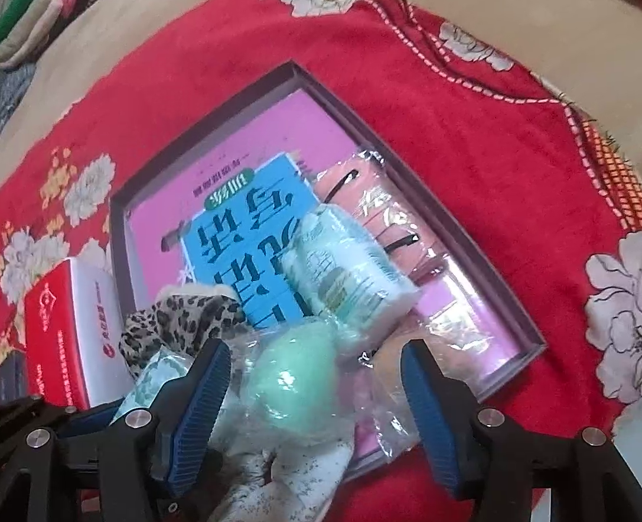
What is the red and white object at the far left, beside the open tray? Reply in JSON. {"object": "red and white box"}
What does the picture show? A gripper's two blue-padded jaws reach over a shallow box holding plastic-wrapped items and a blue booklet or card with Korean text, on a red floral cloth.
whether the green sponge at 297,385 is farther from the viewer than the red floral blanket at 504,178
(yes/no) no
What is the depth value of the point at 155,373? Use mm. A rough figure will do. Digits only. 164
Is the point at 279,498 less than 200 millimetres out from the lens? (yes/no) yes
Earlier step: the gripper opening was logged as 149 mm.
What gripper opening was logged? 149 mm
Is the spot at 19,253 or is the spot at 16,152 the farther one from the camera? spot at 16,152
